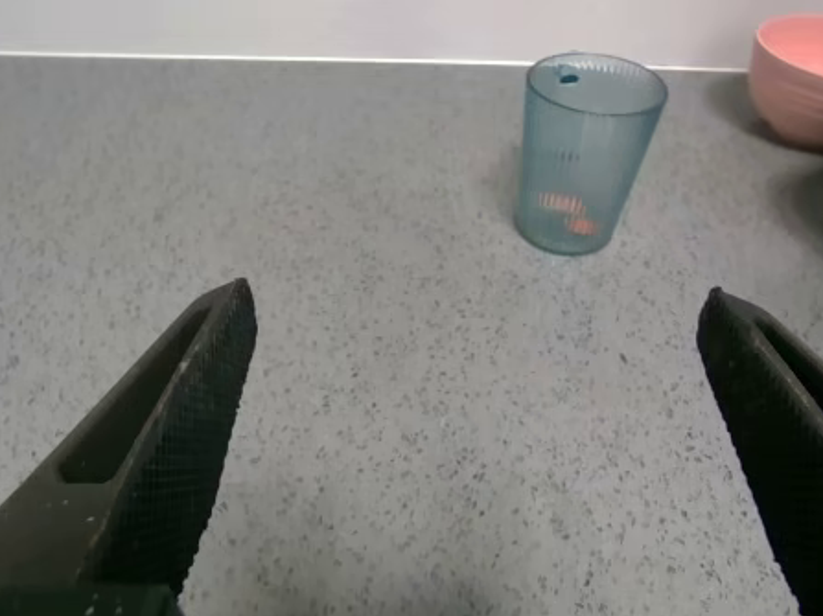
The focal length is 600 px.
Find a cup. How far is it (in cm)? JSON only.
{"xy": [593, 149], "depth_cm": 34.7}
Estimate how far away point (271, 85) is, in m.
0.587
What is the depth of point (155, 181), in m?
0.467
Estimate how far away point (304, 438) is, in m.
0.309
